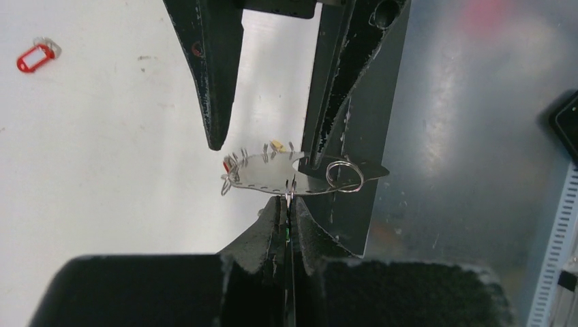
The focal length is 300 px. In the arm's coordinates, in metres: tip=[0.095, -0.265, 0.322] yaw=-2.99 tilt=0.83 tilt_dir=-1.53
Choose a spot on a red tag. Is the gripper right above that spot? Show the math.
Red tag: pixel (39, 54)
Going straight down, the gripper lands at: (268, 169)
Error right in the picture ~ -0.299 m
Error up in the picture ~ 0.152 m
Picture right, in the arm's axes = (cos(yaw), sin(yaw)) = (cos(-2.99), sin(-2.99)) = (-0.989, -0.151)
Picture up, in the arm's axes = (-sin(yaw), cos(yaw)) = (0.151, -0.989)
Move = error right * picture right + error up * picture up = -0.299 * (-0.989, -0.151) + 0.152 * (0.151, -0.989) = (0.319, -0.105) m
Target = tip + move = (0.095, -0.265) + (0.319, -0.105) = (0.414, -0.370) m
Length of the move = sqrt(0.319**2 + (-0.105)**2) = 0.336 m
Lined up (within 0.02 m)? 0.336 >= 0.02, so no
